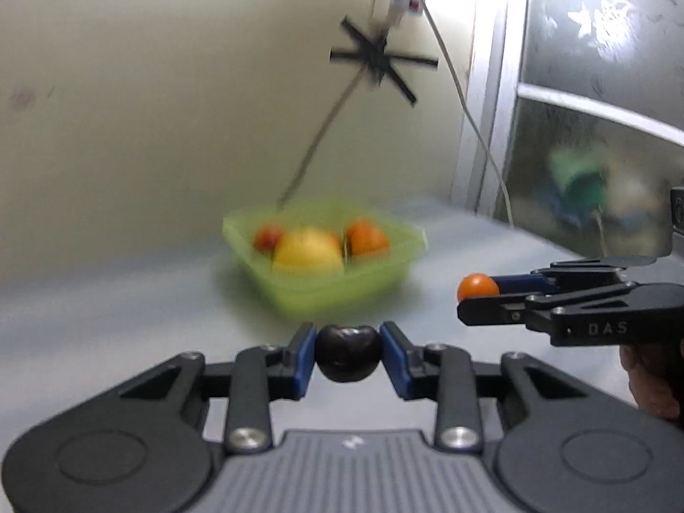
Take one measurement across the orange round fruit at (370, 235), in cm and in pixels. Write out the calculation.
Real size ≈ 4.2 cm
Edges: (345, 239), (386, 234)
Apparent size = √((386 − 345)² + (239 − 234)²) = 41 px
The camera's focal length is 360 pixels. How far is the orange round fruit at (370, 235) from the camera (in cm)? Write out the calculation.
Distance from the camera = focal length × real size / apparent size = 360 × 4.2 / 41 = 36.9 cm
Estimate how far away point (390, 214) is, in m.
0.603
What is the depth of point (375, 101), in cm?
55.8
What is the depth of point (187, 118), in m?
0.395
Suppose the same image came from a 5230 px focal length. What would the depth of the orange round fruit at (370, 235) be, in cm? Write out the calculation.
Distance from the camera = focal length × real size / apparent size = 5230 × 4.2 / 41 = 535.8 cm
